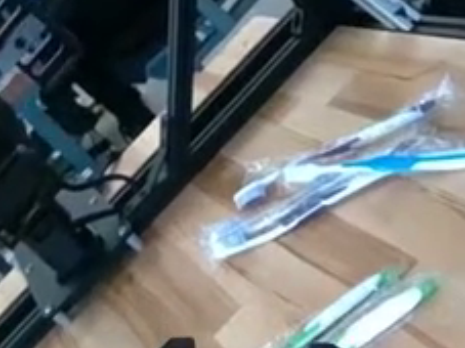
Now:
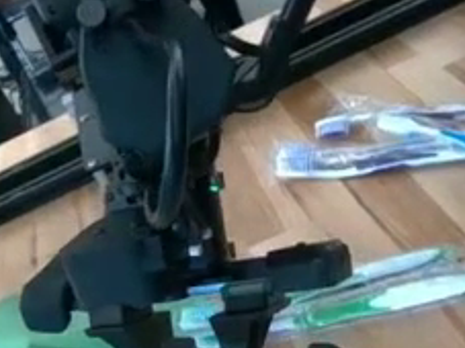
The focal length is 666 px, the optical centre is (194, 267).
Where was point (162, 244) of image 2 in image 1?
moved
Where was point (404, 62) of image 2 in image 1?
[293, 111]
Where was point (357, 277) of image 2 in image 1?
[317, 328]
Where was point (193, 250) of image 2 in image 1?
out of view
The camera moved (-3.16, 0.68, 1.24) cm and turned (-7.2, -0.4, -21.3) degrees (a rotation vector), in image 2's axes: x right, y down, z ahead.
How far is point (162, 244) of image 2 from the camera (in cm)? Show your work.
Same point in image 1: it moved, so can't triangulate
Depth ≈ 30.8 cm
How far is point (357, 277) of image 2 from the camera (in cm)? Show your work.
Same point in image 1: (317, 328)
Lens distortion: small
Corrected for the turn = (317, 328) rotated by (7.2, 0.4, 21.3) degrees = (306, 287)
Shift in x = 306 − 357 = -51 px
Pixels from centre = 306 − 194 = 112 px
Depth = (focal length × move right − pixels from centre × move ahead) / shift = (666 × (-3.16) − 112 × 1.24) / (-51) = (-2104.56 − 138.88) / (-51) = -2243.44 / (-51) = 44.0 cm
